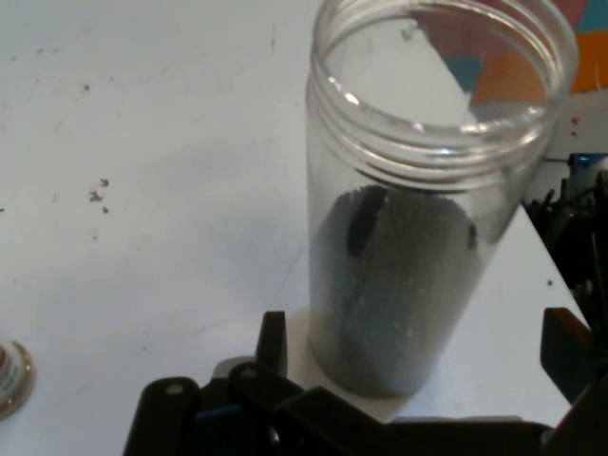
Depth-wise, of the spot at pixel <510, 407> and the spot at pixel <117, 52>, the nearer is the spot at pixel <510, 407>.
The vector from the spot at pixel <162, 218> to the spot at pixel <48, 380> has a length of 10.3 centimetres.
The camera sees the spot at pixel <48, 380> at a depth of 27.8 centimetres.
